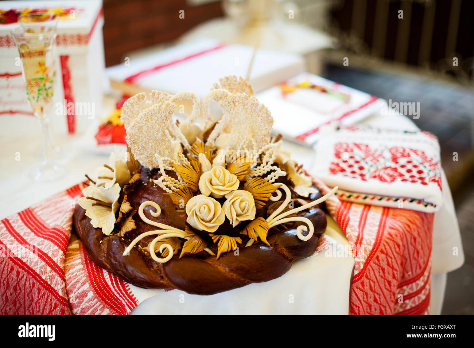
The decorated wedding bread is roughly 0.329 m across.
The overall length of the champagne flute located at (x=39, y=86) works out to 0.237 m.
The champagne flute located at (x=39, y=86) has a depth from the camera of 1.078 m.
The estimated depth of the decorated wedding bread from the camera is 0.874 m.
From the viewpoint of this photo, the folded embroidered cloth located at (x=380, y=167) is 1.083 m away.
